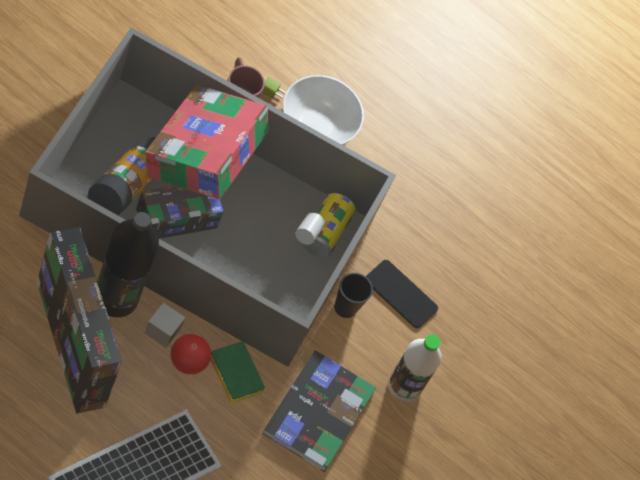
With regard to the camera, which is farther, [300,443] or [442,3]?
[442,3]

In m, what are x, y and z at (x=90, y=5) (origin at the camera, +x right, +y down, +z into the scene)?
(-0.475, -0.485, 4.566)

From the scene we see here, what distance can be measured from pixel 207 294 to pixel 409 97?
724 mm

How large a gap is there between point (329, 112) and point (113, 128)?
45.8 centimetres

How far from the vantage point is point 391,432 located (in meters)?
4.255

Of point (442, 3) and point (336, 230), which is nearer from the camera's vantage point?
point (336, 230)

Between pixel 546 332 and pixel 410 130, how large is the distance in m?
0.518

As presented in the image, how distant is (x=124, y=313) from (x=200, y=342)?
0.166 metres

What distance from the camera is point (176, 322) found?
4202 millimetres

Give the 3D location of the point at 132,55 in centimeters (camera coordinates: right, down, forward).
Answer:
(-37.4, -36.8, 440.9)

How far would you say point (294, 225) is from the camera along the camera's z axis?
14.513ft

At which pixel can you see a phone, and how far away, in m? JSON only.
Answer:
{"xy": [402, 294], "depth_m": 4.399}

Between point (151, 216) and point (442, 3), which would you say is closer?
point (151, 216)

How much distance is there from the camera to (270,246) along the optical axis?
4.387 metres

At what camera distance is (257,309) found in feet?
13.635

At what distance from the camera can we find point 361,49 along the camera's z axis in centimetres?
467.4

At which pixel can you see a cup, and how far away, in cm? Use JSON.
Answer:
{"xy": [352, 294], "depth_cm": 435.8}

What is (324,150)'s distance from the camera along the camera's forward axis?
4362 millimetres

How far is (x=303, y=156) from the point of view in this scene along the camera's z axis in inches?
173.63
